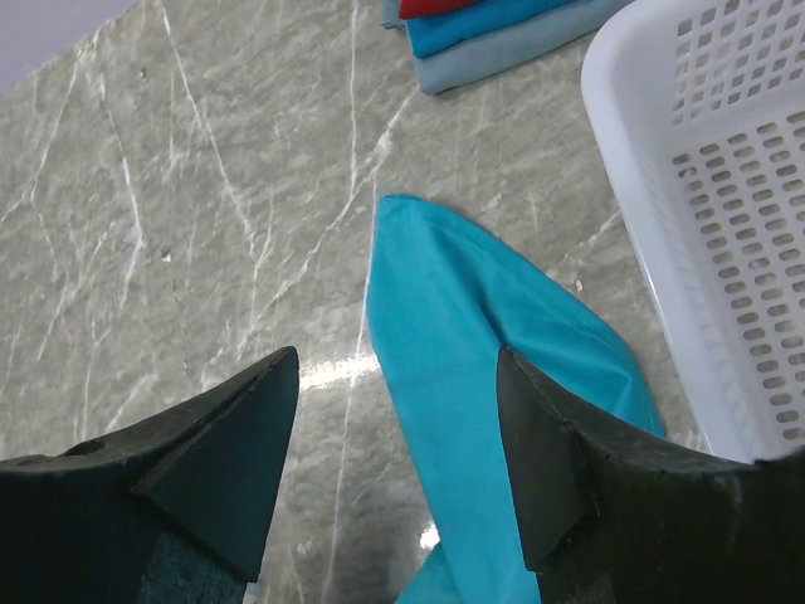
In this shot, the vertical image direction of the cloth at (432, 34) with respect to the fabric at (454, 295) is up.
Horizontal side of the cloth at (432, 34) where the fingertips appear: left
In image coordinates, the gripper lies on the following side of the fabric at (454, 295): left.
